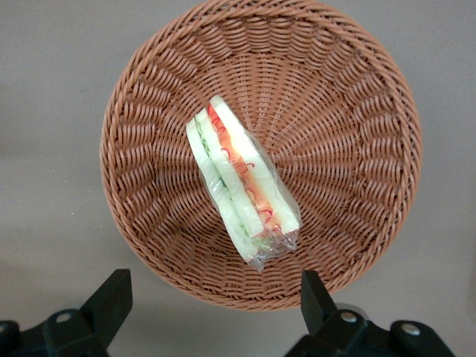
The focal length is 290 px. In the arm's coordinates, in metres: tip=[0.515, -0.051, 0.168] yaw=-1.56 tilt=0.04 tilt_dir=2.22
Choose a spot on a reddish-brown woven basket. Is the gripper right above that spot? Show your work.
Reddish-brown woven basket: pixel (309, 82)
Spot straight below the gripper: (225, 240)
Error right in the picture ≈ 0.080 m
Error up in the picture ≈ 0.126 m
Picture right, in the arm's axes = (cos(yaw), sin(yaw)) = (cos(-1.56), sin(-1.56)) = (0.011, -1.000)
Picture up, in the arm's axes = (-sin(yaw), cos(yaw)) = (1.000, 0.011)
Move = error right · picture right + error up · picture up = 0.080 · (0.011, -1.000) + 0.126 · (1.000, 0.011) = (0.127, -0.079) m
Goal = tip + move = (0.515, -0.051) + (0.127, -0.079) = (0.642, -0.130) m
Distance to move = √(0.127² + (-0.079)²) = 0.150 m
Lined up (within 0.02 m)? 0.150 ≥ 0.02, so no
